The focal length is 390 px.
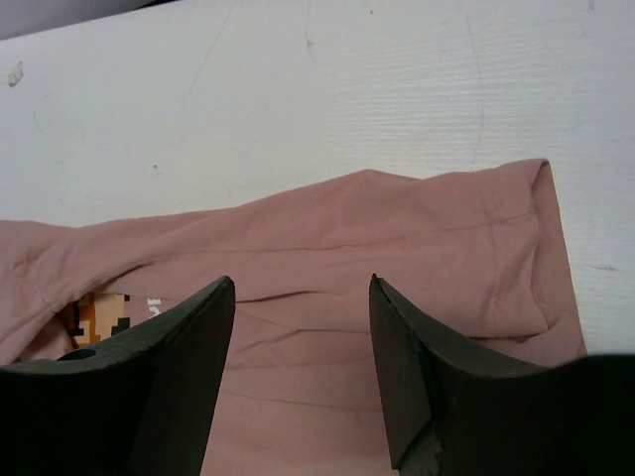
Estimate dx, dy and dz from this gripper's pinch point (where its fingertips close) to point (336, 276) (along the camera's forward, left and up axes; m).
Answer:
(0.106, -0.019, -0.005)

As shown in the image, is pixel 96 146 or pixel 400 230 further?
pixel 96 146

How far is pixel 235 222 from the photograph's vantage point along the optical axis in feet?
0.974

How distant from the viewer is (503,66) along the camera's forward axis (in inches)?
10.07

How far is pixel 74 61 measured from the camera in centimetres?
42.0

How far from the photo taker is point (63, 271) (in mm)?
349

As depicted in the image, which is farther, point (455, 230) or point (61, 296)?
point (61, 296)

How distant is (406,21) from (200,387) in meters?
0.289

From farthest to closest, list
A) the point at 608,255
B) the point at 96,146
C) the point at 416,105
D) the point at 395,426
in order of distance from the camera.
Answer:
the point at 96,146
the point at 416,105
the point at 608,255
the point at 395,426

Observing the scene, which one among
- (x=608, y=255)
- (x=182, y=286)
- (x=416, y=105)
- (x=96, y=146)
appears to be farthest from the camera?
(x=96, y=146)

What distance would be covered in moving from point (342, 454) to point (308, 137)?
8.92 inches

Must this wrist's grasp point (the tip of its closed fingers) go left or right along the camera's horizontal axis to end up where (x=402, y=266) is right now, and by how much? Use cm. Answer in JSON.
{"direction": "right", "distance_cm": 5.8}

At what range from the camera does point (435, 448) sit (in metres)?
0.071

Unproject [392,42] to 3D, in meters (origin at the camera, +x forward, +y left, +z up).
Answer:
(0.287, -0.056, 0.150)

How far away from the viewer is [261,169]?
1.028ft

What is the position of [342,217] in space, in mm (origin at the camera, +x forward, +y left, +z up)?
(272, -17, 18)

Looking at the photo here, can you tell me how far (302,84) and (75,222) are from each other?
26.2 cm

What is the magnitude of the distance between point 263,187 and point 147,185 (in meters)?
0.122

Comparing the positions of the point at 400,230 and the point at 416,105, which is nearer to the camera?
the point at 400,230

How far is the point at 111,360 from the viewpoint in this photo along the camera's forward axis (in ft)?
0.230

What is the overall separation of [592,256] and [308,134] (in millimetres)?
207

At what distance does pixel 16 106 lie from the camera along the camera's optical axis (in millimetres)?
447

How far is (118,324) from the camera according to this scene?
1.121ft

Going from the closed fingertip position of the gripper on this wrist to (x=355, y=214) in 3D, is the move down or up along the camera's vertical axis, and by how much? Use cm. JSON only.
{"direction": "up", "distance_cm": 3.7}

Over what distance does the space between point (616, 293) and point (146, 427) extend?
0.247m

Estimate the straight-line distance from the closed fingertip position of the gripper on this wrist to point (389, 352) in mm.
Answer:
50

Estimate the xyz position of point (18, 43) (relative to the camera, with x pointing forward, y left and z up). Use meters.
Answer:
(0.463, 0.360, 0.242)
